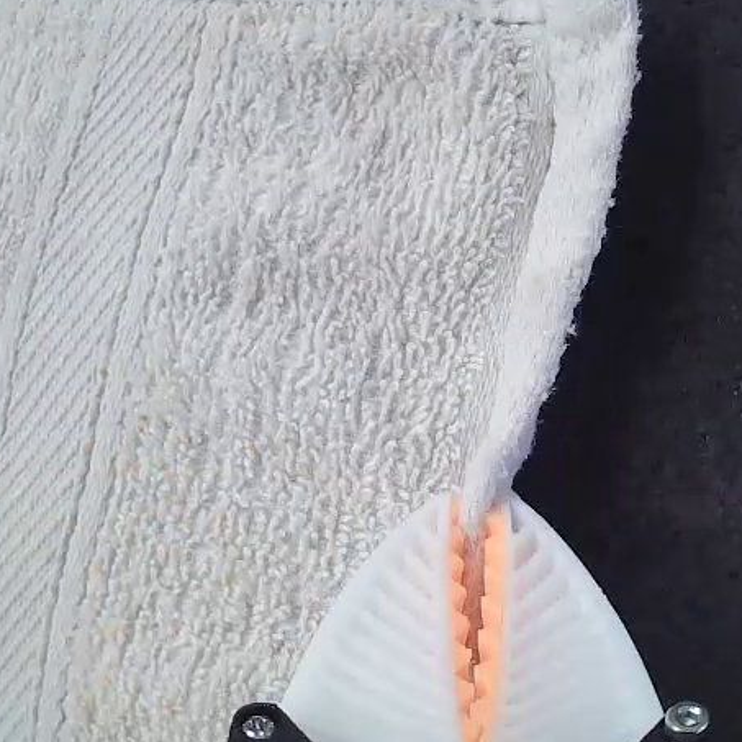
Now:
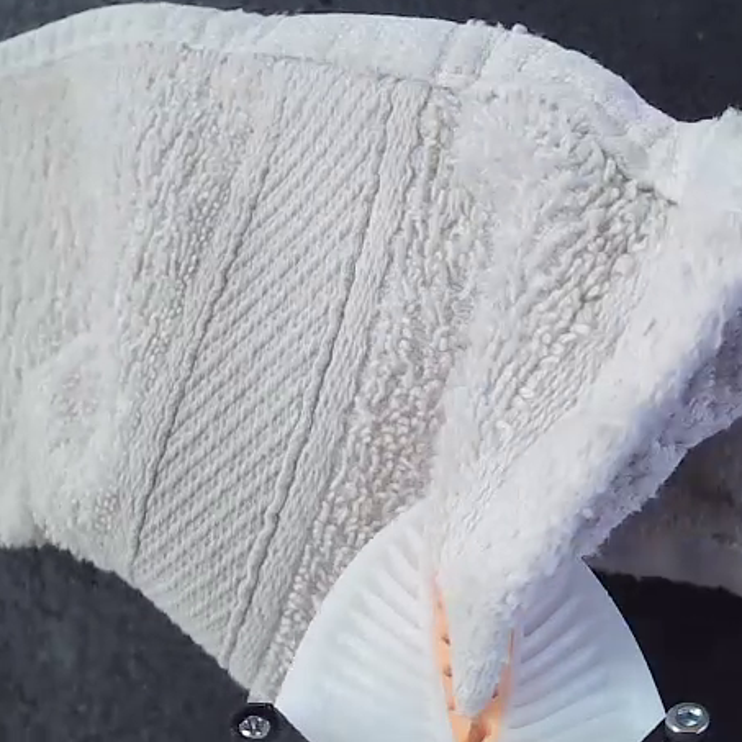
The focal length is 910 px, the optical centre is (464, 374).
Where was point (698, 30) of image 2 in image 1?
out of view
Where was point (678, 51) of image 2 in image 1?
out of view
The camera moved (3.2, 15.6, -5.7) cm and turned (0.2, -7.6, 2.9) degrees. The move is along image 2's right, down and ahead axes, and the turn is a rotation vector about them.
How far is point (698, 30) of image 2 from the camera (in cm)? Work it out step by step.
Match in image 1: out of view, so can't triangulate
Estimated depth ≈ 14.5 cm
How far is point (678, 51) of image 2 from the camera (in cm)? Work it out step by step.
Match in image 1: out of view, so can't triangulate
Estimated depth ≈ 14.6 cm
